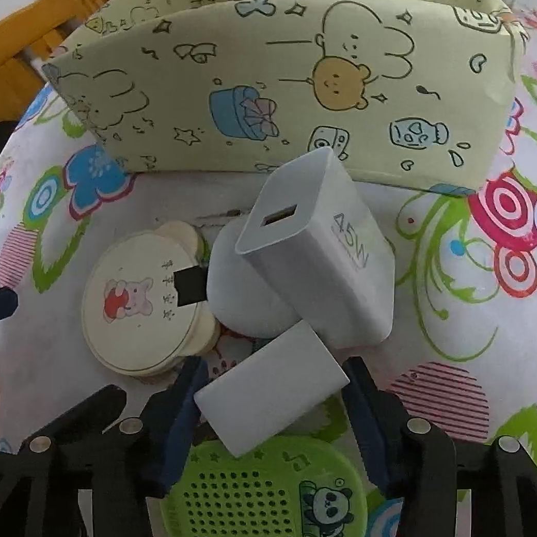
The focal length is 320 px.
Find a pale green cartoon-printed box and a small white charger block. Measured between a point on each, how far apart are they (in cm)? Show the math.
Pale green cartoon-printed box: at (276, 100), depth ≈ 10.5 cm
Small white charger block: at (272, 391), depth ≈ 9.5 cm
Offset in the image plane ≈ 10.2 cm
Depth offset = 10.5 - 9.5 = 1.0 cm
Straight-line distance = √(offset in the image plane² + depth offset²) = √(10.2² + 1.0²) = 10.2 cm
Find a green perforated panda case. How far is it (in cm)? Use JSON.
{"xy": [266, 505], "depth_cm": 10.9}
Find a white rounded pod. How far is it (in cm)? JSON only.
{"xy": [245, 297], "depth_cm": 12.5}
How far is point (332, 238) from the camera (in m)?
0.085
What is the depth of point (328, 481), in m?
0.109
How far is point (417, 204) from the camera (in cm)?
14.4
